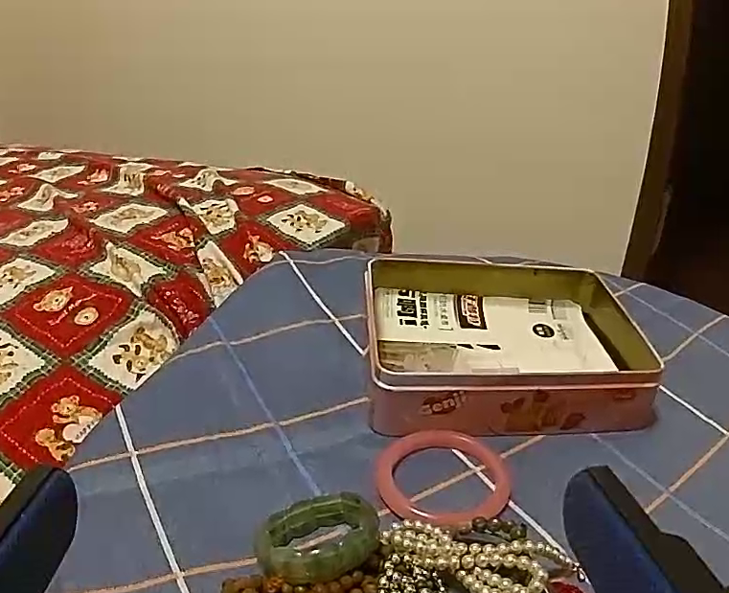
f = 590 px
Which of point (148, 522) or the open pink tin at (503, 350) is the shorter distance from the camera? Point (148, 522).
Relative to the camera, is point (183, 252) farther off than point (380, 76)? No.
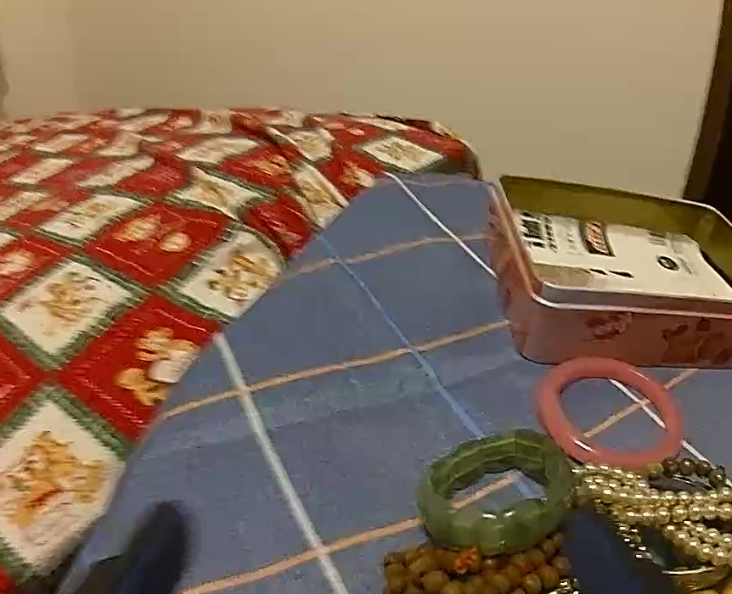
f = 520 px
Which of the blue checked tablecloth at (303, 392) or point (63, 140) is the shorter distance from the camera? The blue checked tablecloth at (303, 392).
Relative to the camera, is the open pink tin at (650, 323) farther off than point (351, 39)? No.
